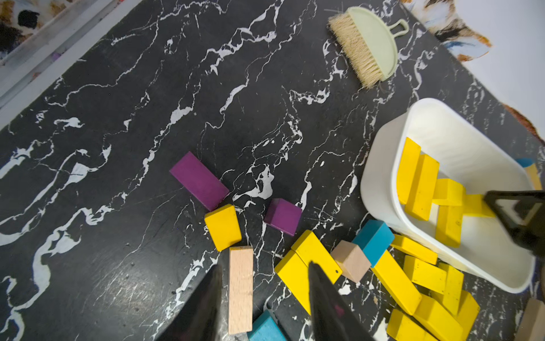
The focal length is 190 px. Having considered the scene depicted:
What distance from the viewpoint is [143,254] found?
190 mm

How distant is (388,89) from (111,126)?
1.266ft

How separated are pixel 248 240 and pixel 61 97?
0.779ft

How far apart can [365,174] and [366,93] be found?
0.127m

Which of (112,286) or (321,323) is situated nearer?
(321,323)

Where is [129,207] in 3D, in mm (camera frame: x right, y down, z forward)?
(-139, 39, 193)

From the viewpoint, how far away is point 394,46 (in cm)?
32.0

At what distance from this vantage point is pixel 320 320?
0.079 metres

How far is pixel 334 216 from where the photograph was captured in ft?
0.829

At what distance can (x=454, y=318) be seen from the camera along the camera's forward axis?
262 millimetres

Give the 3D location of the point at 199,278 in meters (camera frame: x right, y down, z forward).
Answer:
(-0.071, 0.110, 0.201)

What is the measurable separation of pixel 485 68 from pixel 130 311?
0.690 meters

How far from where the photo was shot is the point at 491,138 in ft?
1.197

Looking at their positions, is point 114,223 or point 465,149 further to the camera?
point 465,149

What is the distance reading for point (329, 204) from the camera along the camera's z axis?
0.253 metres

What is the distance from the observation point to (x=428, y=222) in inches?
11.40

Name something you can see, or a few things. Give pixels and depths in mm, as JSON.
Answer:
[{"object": "yellow bars", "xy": [395, 283], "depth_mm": 245}]

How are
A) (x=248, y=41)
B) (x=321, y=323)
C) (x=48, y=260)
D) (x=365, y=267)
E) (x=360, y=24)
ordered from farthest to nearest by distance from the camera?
1. (x=360, y=24)
2. (x=248, y=41)
3. (x=365, y=267)
4. (x=48, y=260)
5. (x=321, y=323)
